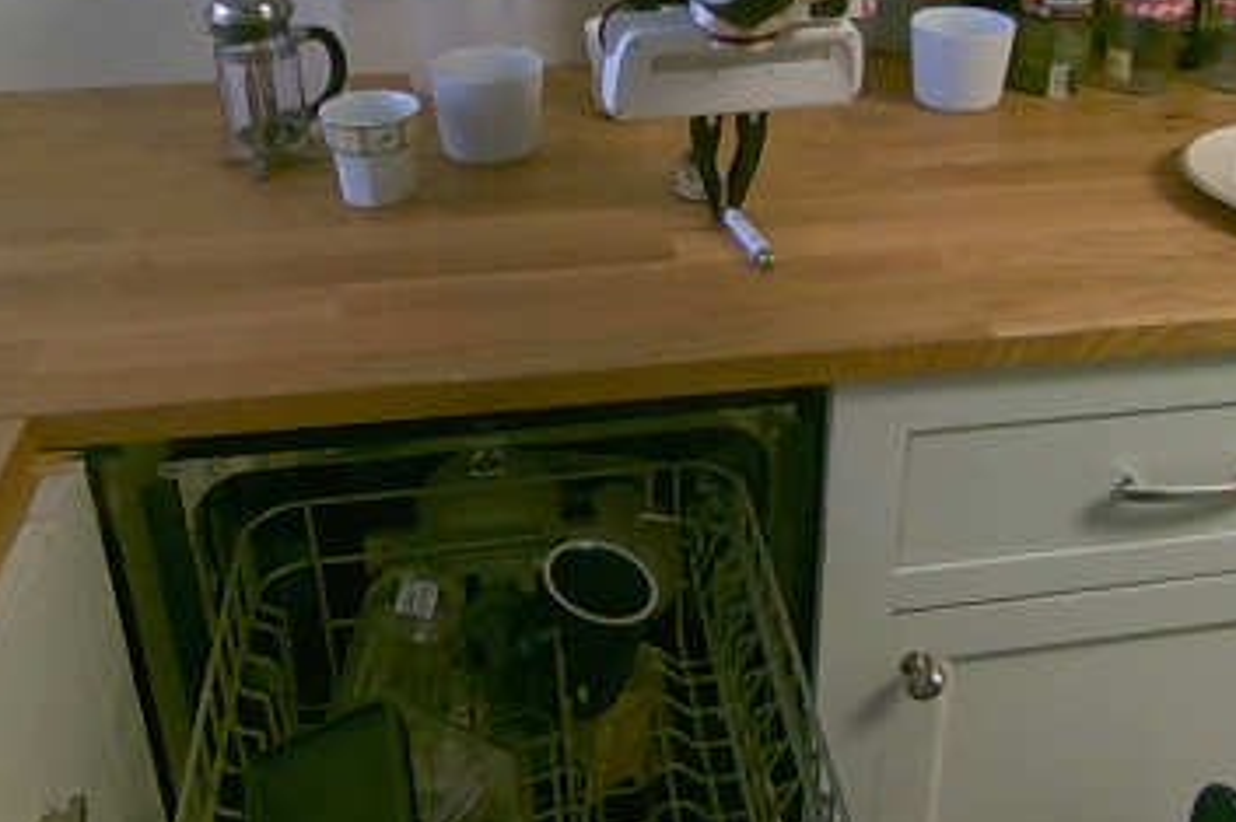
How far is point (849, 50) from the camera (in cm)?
106.2
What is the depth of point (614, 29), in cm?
103.0
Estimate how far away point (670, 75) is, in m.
1.044
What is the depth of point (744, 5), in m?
0.866
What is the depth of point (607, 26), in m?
1.028
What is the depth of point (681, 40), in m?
1.030
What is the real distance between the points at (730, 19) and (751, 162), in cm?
24.1
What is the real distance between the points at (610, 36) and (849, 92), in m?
0.193
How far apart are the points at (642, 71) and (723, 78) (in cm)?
6.3
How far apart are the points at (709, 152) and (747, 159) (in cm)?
3.3
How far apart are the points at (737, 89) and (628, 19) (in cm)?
10.1
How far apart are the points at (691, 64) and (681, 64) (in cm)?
0.8
